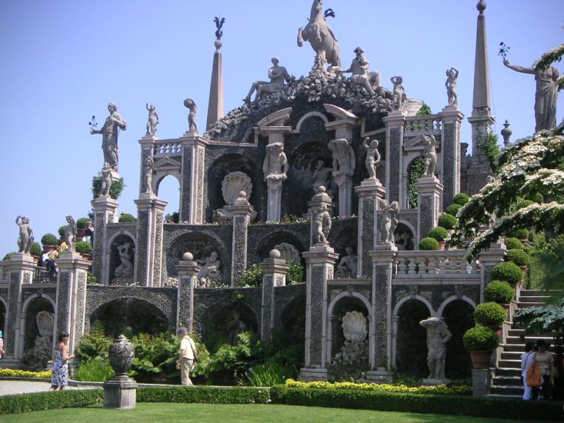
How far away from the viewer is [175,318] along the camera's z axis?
4025 centimetres

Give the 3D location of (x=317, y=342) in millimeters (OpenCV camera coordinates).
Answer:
(1175, 4355, 34875)

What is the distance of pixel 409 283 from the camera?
110 ft

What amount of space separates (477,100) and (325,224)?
666 inches

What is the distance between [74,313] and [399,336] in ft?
45.1

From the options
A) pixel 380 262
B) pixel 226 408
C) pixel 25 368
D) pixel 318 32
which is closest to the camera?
pixel 226 408

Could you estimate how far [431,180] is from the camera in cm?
3938

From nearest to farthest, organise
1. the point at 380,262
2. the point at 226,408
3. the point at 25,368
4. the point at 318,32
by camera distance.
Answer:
1. the point at 226,408
2. the point at 380,262
3. the point at 25,368
4. the point at 318,32

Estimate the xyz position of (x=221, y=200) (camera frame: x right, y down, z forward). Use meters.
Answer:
(-2.75, -0.51, 48.22)

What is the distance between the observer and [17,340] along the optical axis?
41.5m

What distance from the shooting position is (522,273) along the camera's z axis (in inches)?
1252

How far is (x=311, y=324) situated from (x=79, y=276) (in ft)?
35.0

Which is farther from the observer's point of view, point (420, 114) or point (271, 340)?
point (420, 114)

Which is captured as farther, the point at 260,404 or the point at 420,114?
the point at 420,114

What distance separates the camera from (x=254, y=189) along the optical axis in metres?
48.2

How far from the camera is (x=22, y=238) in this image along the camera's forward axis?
4278 centimetres

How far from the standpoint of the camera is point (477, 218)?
25797 mm

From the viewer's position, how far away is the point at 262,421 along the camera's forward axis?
2364 cm

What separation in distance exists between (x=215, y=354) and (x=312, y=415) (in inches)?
503

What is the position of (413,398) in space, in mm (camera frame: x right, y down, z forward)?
(3305, 4687, 26391)

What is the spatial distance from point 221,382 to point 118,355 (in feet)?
35.8

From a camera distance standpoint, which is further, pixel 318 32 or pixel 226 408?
pixel 318 32

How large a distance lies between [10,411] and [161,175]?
22957 millimetres
